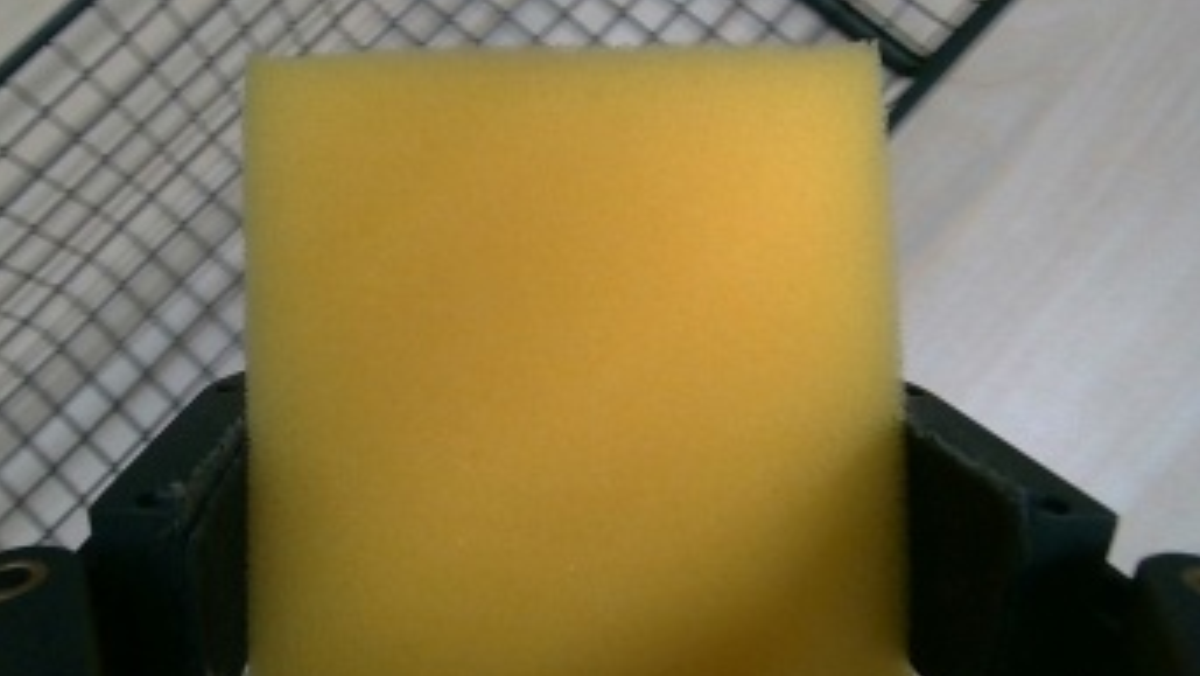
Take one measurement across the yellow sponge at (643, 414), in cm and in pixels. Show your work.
Actual span ≈ 6.7 cm
Opposite edges: (251, 418), (899, 412)
Apparent span = √((899 - 251)² + (418 - 412)²) = 648 px
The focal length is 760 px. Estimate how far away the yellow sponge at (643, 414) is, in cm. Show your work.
Distance = focal length × actual span / apparent span = 760 × 6.7 / 648 = 7.9 cm
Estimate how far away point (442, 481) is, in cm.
7.5
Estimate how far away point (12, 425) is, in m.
0.226
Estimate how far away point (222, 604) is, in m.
0.072
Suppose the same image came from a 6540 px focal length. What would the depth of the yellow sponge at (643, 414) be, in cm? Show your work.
Distance = focal length × actual span / apparent span = 6540 × 6.7 / 648 = 67.6 cm
